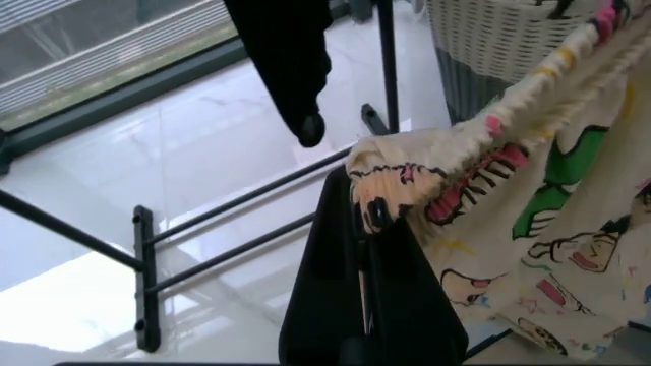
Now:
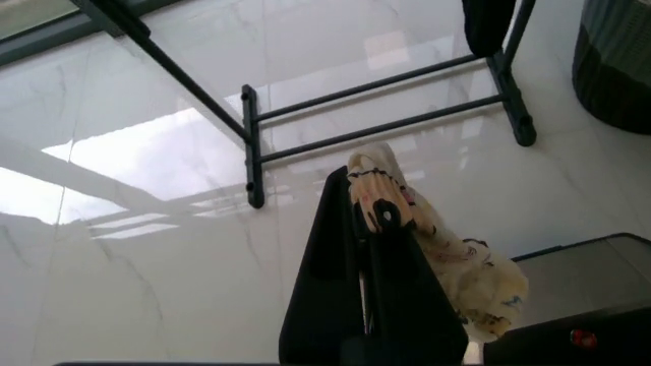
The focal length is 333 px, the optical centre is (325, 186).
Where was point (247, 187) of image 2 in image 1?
[136, 327]
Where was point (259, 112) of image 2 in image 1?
[155, 233]
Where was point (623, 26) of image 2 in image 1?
[476, 99]
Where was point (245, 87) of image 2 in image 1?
[138, 209]
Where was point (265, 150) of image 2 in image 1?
[162, 276]
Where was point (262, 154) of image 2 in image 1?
[158, 280]
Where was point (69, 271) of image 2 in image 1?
out of view
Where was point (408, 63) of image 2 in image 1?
[308, 159]
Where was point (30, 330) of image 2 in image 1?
out of view
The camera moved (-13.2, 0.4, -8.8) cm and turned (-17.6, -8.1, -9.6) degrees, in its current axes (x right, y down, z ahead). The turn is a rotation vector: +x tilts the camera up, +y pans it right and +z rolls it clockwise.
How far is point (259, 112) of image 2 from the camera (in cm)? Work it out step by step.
Same point in image 1: (155, 233)
Lens distortion: small
Corrected for the turn = (155, 233) rotated by (17.6, 8.1, 9.6) degrees = (212, 106)
Parallax in x = 212 - 259 = -47 px
Pixels from centre = 212 - 325 = -113 px
Depth = (focal length * move right - pixels from centre * move ahead) / parallax = (333 * (-13.2) - (-113) * (-8.8)) / (-47) = (-4395.6 - 994.4) / (-47) = -5390 / (-47) = 114.7 cm
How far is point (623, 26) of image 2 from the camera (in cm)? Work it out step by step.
Same point in image 1: (476, 99)
Lens distortion: small
Corrected for the turn = (476, 99) rotated by (17.6, 8.1, 9.6) degrees = (589, 1)
Parallax in x = 589 - 623 = -34 px
Pixels from centre = 589 - 325 = 264 px
Depth = (focal length * move right - pixels from centre * move ahead) / parallax = (333 * (-13.2) - 264 * (-8.8)) / (-34) = (-4395.6 - (-2323.2)) / (-34) = -2072.4 / (-34) = 61.0 cm
